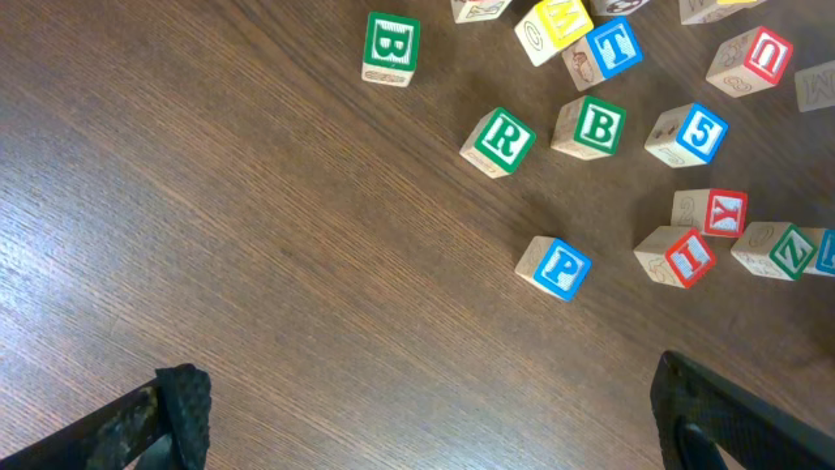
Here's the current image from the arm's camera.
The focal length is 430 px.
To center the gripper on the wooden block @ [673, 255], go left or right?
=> right
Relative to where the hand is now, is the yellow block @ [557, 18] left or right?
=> right
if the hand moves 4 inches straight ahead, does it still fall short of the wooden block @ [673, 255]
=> yes
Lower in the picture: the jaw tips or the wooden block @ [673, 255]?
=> the jaw tips
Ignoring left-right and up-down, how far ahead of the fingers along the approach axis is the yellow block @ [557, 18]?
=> about 21.8 centimeters
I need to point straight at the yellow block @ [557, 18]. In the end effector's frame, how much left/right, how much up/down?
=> right 8.5 centimeters, then up 7.8 centimeters
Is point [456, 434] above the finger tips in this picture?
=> no
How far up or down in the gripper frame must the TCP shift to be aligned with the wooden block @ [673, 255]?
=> down 6.1 centimeters
